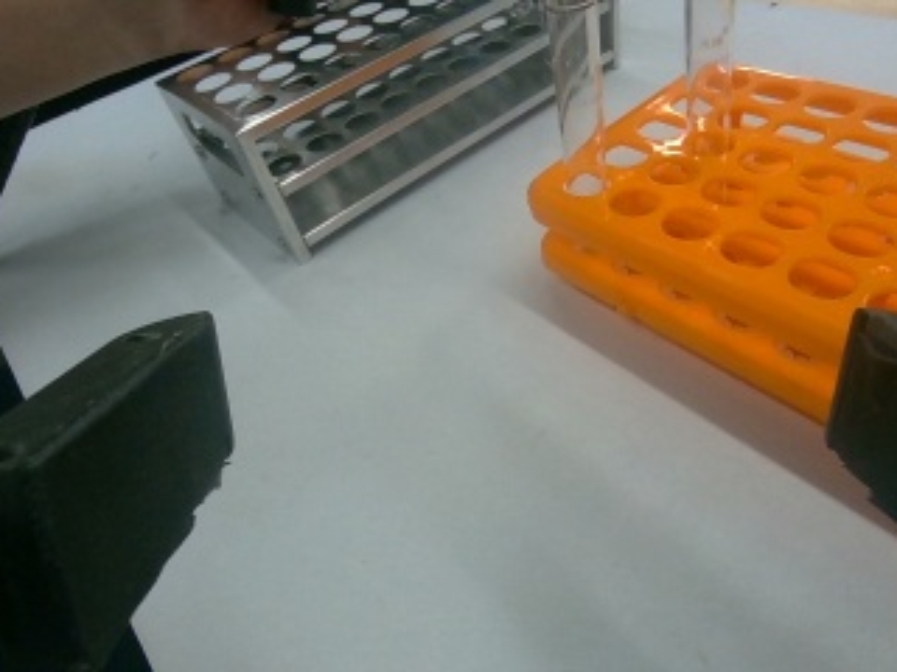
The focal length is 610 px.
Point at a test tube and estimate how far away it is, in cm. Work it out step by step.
Location: (581, 85)
Endpoints: (557, 98), (602, 96)
Size in the image = sqrt((602 - 557)^2 + (98 - 96)^2) = 45 px
Real size ≈ 1.4 cm
Distance from the camera = focal length * real size / size in the image = 610 * 1.4 / 45 = 19.0 cm
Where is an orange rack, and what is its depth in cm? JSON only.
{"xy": [878, 203], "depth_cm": 19.4}
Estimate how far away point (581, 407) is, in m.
0.217
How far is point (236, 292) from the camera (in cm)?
30.0
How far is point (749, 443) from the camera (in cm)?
19.5
